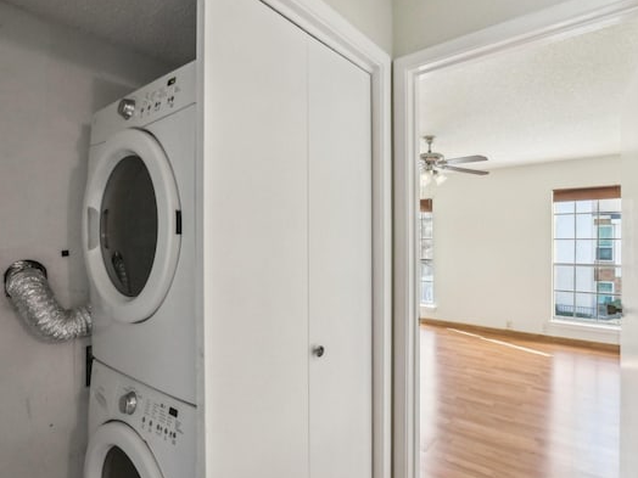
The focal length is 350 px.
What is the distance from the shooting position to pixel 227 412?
2.79 feet

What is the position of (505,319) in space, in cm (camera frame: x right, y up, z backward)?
(267, -114, -491)

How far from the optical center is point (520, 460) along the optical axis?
2.07m

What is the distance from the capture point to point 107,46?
5.24 ft

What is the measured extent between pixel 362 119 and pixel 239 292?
0.84 metres

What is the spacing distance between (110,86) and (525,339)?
5179 mm

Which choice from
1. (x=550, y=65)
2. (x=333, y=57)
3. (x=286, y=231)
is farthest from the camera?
(x=550, y=65)

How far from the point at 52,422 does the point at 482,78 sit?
284 centimetres

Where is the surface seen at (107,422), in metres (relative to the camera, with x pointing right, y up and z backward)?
(-0.69, -0.61, -1.18)

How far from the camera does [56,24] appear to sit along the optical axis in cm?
146

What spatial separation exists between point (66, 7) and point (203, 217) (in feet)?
3.94

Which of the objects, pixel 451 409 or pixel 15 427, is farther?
pixel 451 409

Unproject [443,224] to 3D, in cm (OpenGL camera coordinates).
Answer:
(198, 23, -549)

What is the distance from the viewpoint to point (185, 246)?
0.93m

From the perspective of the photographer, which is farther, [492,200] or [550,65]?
[492,200]

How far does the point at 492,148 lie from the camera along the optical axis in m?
3.93

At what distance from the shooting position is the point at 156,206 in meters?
1.09

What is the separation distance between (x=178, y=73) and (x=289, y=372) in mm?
908

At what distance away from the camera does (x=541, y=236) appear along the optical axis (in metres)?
4.67

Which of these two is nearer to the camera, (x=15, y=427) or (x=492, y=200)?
(x=15, y=427)

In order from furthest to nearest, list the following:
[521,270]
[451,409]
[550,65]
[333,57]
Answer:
[521,270], [451,409], [550,65], [333,57]

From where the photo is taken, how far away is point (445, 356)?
13.1 ft

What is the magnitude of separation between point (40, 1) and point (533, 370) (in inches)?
177
